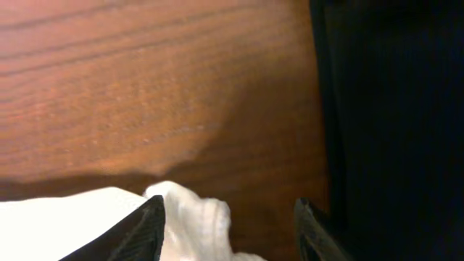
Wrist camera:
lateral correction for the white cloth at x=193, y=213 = Left.
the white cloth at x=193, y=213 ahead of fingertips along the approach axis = 0.6 centimeters.
